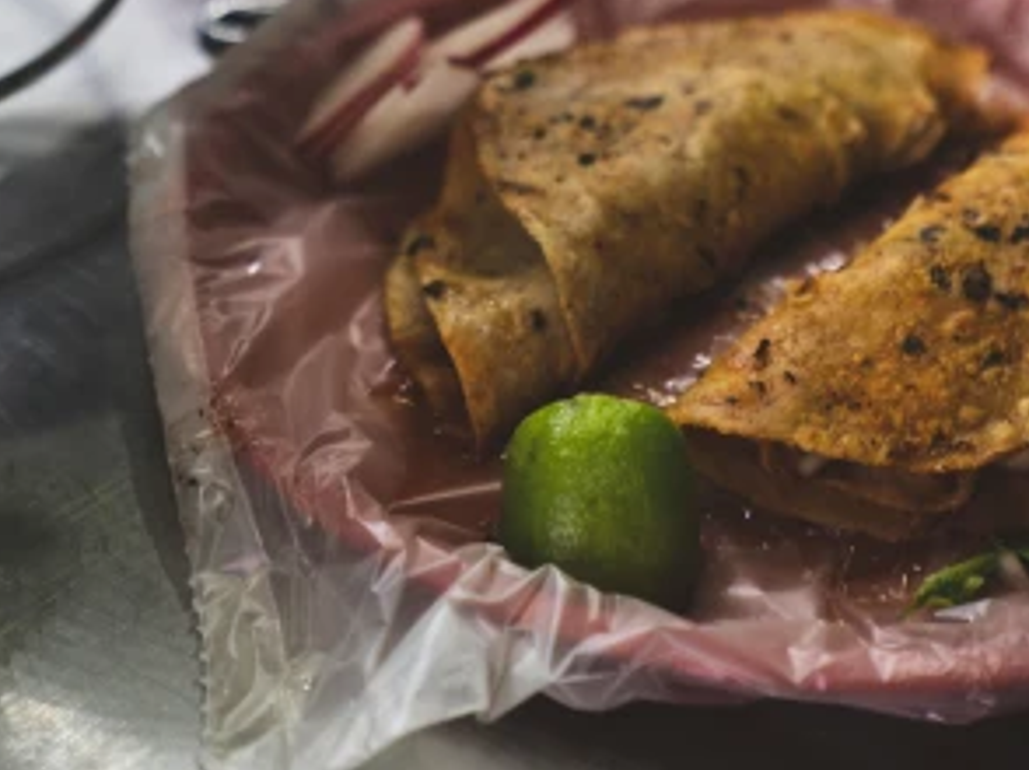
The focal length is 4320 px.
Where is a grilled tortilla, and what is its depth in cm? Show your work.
Location: (649, 187)
Endpoints: (397, 327), (929, 33)
Apparent size = √((929 - 397)² + (327 - 33)²) = 608 px
Physical size ≈ 11.1 cm
Distance from the camera = focal length · physical size / apparent size = 4320 · 11.1 / 608 = 78.9 cm
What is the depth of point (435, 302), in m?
0.761
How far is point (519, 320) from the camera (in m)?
0.756
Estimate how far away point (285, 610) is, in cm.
72.0
